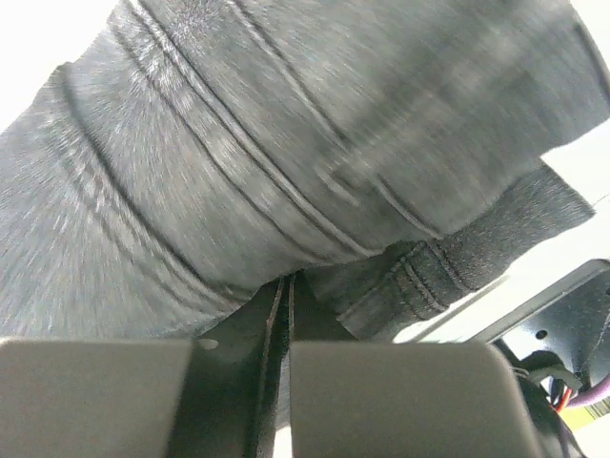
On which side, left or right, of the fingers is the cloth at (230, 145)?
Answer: Hmm, left.
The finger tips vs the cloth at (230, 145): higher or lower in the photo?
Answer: The finger tips are lower in the photo.
